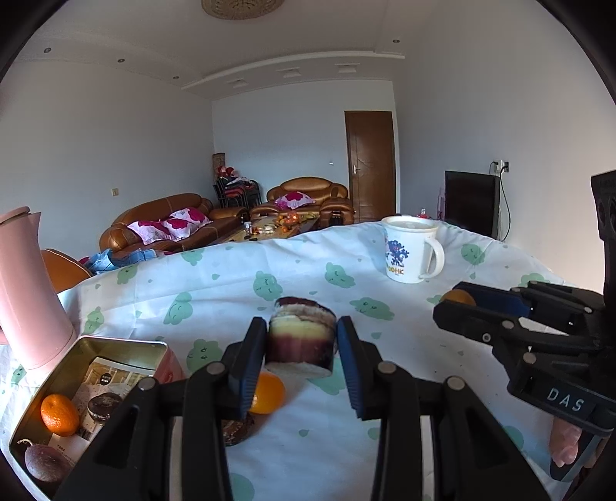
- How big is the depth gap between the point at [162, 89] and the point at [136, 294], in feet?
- Around 6.8 feet.
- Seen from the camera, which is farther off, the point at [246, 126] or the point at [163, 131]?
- The point at [246, 126].
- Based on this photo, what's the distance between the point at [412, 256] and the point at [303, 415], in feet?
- Around 0.9 feet.
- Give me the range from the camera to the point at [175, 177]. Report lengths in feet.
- Around 10.3 feet.
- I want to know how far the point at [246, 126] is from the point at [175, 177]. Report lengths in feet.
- Around 5.7 feet.
